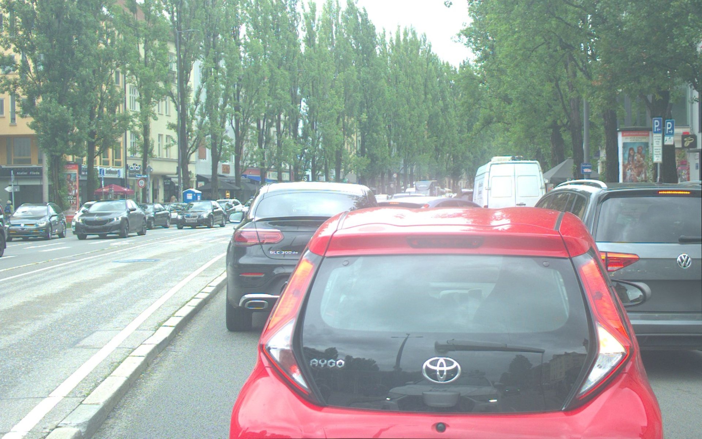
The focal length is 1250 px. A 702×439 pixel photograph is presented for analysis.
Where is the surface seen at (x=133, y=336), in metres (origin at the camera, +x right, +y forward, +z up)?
(-2.10, 12.23, -1.17)

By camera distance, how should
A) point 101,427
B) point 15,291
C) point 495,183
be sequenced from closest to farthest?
point 101,427 → point 15,291 → point 495,183

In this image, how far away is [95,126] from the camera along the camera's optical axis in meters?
74.8

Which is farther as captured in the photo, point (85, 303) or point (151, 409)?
point (85, 303)

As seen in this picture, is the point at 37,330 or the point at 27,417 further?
the point at 37,330

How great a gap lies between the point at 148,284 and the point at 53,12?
185 feet

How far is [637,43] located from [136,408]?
81.5ft

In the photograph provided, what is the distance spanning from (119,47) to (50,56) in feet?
20.9

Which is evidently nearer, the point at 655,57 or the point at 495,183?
the point at 655,57

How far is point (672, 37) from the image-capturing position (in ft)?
105

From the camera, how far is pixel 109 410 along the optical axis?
8.20 meters

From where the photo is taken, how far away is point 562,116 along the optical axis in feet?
175

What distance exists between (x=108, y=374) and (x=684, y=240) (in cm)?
465

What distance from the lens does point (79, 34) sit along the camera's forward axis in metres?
74.5

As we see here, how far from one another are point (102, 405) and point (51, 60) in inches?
2793

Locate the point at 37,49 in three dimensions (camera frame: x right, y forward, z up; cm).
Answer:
(-1859, 7489, 983)

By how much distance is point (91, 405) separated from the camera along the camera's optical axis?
27.4 feet

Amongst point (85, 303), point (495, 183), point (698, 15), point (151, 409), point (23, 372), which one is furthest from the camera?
point (495, 183)

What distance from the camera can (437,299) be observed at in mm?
5523

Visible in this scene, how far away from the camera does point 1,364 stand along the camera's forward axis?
10.3 m

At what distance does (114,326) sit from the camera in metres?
13.0

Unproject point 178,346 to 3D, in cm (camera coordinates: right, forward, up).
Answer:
(-166, 1218, -127)

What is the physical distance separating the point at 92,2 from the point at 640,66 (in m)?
50.5
